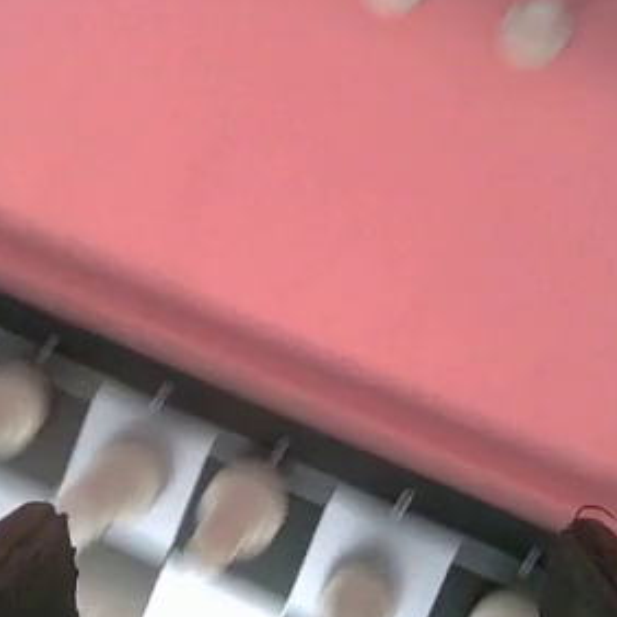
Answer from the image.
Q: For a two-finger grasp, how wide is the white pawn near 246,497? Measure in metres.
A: Approximately 0.019 m.
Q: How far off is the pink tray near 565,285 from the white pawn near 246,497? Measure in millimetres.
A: My estimate is 91 mm.
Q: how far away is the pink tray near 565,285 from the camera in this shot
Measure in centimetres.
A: The depth is 20.6 cm.
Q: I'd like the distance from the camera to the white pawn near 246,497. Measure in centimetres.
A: The camera is 19.7 cm from the white pawn near 246,497.
